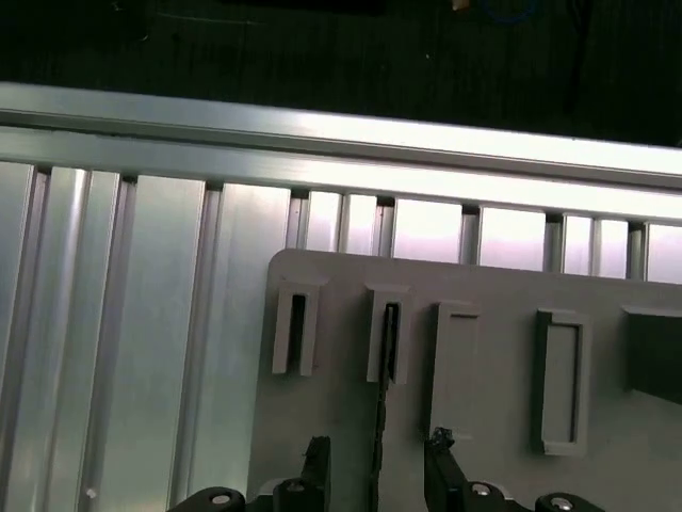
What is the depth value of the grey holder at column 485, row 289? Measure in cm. About 18.6 cm.
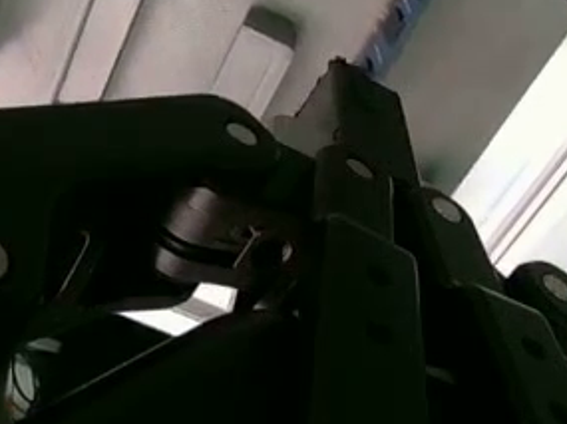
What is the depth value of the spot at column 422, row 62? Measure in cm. About 24.3 cm.
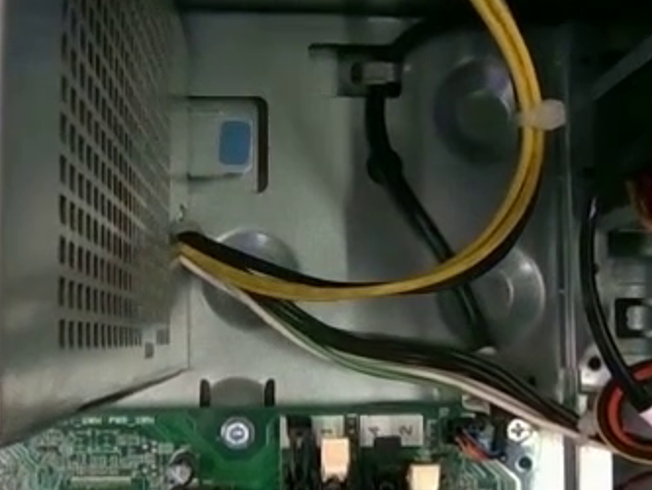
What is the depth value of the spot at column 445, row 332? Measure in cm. About 21.2 cm.
